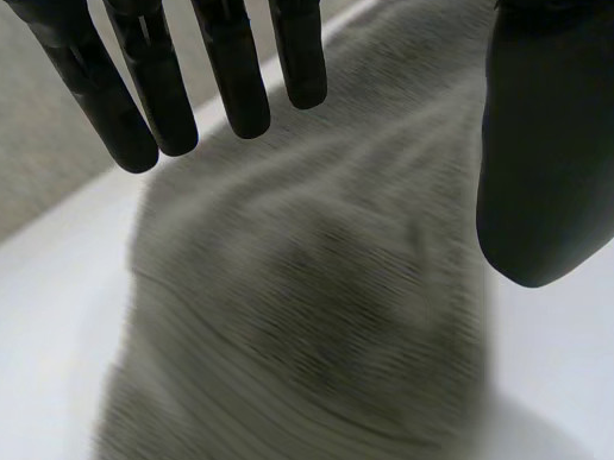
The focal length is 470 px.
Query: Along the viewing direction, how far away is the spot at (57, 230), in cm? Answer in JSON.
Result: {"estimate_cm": 52.6}
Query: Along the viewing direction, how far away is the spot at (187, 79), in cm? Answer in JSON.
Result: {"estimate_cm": 67.2}
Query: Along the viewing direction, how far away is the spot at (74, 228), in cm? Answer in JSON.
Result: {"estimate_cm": 49.9}
